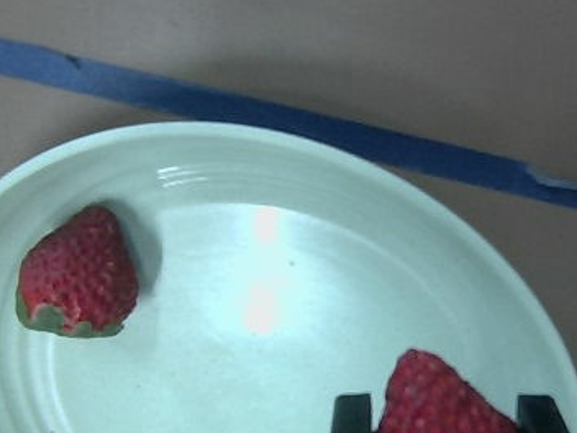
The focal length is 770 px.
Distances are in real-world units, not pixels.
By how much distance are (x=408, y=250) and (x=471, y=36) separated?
56 millimetres

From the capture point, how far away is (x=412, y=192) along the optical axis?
0.589ft

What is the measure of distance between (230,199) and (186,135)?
2.8 centimetres

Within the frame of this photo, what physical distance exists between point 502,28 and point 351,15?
0.037m

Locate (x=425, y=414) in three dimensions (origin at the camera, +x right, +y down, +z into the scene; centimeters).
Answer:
(2.6, 3.8, 14.6)

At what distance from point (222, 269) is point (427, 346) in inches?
2.46

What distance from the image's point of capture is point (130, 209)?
0.709ft

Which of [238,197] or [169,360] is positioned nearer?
[238,197]

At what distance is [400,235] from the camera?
19.8 cm

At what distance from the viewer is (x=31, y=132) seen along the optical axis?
0.227 m

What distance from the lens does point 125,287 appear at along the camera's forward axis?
0.218 meters

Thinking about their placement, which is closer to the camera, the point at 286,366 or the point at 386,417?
the point at 386,417

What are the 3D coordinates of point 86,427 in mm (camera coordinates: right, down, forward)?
(-65, 69, 257)

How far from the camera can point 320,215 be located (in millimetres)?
205

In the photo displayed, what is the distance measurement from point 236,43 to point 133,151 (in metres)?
0.038

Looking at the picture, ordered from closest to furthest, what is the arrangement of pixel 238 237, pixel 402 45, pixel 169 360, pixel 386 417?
pixel 386 417 → pixel 402 45 → pixel 238 237 → pixel 169 360

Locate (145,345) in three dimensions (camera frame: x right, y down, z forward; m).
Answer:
(-0.043, 0.039, 0.239)

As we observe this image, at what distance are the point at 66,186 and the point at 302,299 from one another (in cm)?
7.0

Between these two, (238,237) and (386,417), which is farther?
(238,237)

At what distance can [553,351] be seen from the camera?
18.7 cm

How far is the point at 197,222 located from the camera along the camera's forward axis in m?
0.216

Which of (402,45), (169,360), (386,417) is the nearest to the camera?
(386,417)

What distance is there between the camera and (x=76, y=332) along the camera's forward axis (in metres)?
0.214
